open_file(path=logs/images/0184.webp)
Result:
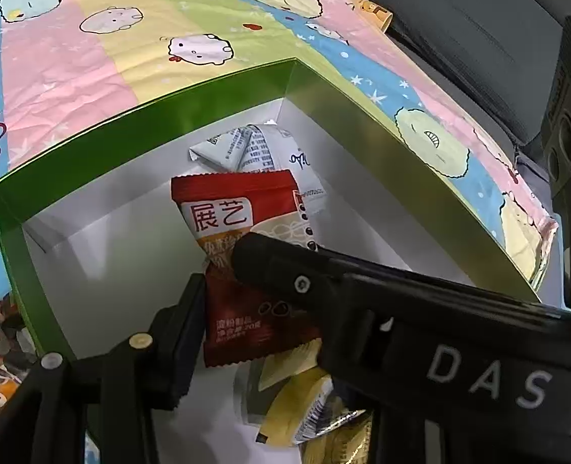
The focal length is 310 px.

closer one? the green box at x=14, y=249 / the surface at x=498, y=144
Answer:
The green box at x=14, y=249
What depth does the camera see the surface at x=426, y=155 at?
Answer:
0.318 meters
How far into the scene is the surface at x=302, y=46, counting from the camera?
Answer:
0.347 meters
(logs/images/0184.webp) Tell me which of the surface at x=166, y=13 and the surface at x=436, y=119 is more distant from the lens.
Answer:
The surface at x=436, y=119
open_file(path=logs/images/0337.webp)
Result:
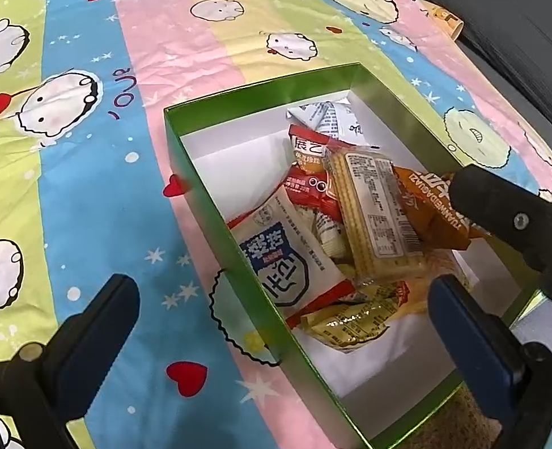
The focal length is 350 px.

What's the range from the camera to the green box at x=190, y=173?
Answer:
0.228 meters
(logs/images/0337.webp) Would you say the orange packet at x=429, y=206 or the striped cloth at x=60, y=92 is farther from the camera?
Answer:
The striped cloth
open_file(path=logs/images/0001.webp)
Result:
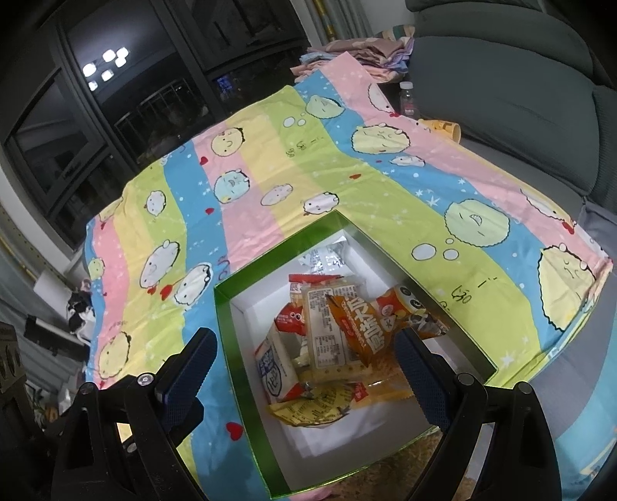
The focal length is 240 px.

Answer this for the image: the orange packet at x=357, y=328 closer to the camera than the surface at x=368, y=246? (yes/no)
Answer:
Yes
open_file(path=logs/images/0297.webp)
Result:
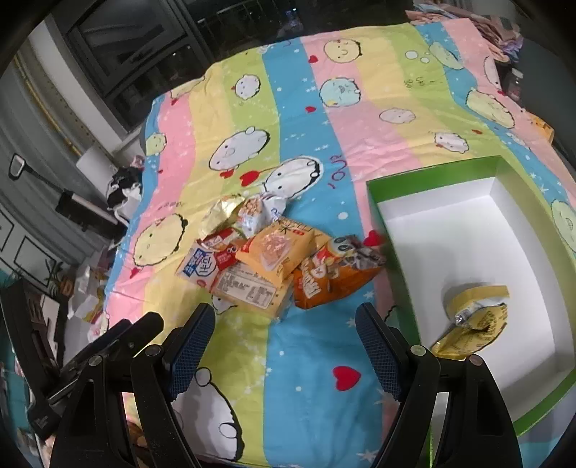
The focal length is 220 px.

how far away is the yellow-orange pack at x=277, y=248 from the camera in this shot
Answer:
0.245 meters
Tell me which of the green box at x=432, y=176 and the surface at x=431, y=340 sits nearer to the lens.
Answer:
The surface at x=431, y=340
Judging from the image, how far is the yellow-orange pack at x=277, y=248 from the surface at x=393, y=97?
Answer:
0.502 meters
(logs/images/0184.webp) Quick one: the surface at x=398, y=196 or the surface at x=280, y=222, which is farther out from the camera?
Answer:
The surface at x=398, y=196
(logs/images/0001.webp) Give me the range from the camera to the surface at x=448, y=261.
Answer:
0.281 meters
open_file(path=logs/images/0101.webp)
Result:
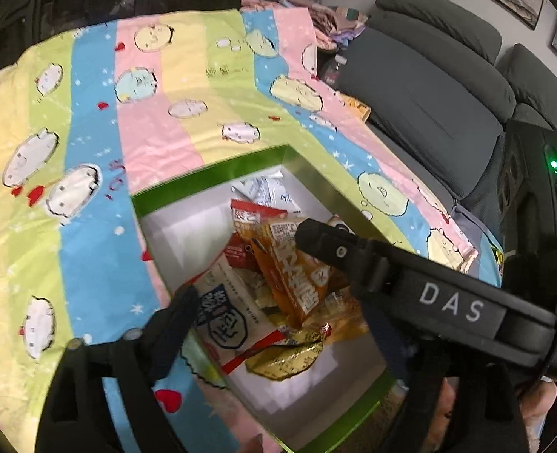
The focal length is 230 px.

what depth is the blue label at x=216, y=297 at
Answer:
0.189 meters
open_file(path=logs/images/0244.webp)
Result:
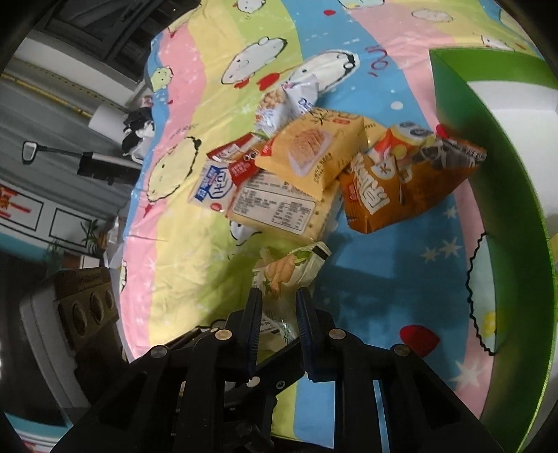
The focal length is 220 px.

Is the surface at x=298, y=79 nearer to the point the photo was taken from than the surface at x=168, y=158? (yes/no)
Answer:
Yes
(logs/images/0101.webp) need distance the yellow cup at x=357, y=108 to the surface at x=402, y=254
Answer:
0.671 meters
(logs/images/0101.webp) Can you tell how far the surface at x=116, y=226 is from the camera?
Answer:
0.235 meters
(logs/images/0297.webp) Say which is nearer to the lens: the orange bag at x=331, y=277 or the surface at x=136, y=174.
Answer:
The orange bag at x=331, y=277
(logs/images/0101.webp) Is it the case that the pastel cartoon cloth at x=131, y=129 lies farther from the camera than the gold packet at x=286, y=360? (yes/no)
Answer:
Yes
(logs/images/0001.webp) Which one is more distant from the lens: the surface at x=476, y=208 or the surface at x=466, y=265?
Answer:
The surface at x=476, y=208
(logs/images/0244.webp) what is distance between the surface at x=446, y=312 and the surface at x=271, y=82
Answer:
0.343 meters
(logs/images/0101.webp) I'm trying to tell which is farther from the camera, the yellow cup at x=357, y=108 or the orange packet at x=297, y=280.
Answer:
The yellow cup
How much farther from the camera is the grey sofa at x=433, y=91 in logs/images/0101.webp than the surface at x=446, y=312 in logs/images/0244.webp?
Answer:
0.430 meters
